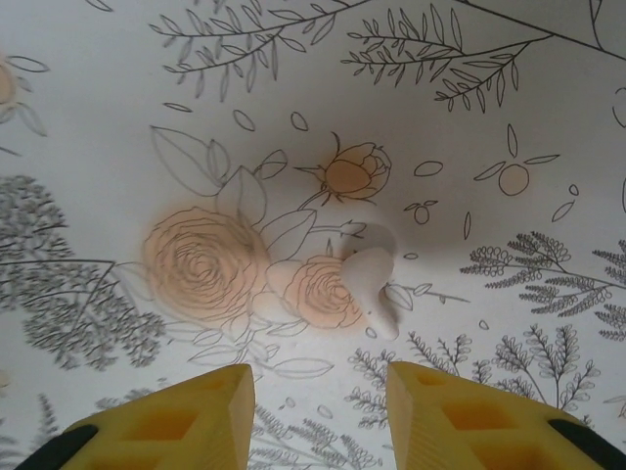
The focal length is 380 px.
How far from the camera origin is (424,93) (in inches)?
4.13

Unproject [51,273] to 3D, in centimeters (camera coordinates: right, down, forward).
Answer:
(-8.7, 1.3, 12.4)

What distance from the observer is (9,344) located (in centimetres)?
13.3

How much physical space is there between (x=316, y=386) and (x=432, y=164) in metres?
0.086

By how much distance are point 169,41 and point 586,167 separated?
0.404ft

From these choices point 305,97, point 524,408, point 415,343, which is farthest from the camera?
point 415,343

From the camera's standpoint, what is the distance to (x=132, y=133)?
0.110 m

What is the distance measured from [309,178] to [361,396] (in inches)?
3.17

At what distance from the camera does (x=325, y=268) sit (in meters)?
0.122

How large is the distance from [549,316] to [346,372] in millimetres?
71

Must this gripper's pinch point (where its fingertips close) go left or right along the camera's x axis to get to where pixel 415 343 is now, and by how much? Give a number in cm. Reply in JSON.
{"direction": "right", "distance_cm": 3.3}

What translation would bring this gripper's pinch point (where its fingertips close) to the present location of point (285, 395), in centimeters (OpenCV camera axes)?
(-1.2, 2.2, 4.4)

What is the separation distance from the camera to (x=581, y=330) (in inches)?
5.01

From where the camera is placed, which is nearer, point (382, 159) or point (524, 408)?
point (524, 408)

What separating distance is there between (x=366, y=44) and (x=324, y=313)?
3.22 inches

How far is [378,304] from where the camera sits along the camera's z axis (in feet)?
0.403

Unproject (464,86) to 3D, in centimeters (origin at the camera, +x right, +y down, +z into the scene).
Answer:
(4.1, -4.1, 10.4)

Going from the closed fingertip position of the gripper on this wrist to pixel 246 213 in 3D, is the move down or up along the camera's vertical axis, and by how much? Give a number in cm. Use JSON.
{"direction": "up", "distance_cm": 4.2}

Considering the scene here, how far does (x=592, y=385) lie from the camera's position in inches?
5.28

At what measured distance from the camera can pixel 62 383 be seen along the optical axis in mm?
138

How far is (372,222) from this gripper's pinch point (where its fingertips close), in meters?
0.049

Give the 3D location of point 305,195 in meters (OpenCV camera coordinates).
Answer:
(-0.003, -0.012, 0.115)

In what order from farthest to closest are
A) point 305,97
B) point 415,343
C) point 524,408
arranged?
1. point 415,343
2. point 305,97
3. point 524,408

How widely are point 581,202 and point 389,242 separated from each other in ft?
0.192

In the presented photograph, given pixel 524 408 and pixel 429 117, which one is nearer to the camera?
pixel 524 408

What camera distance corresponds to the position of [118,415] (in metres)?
0.066

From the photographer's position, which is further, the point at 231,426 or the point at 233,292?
the point at 233,292
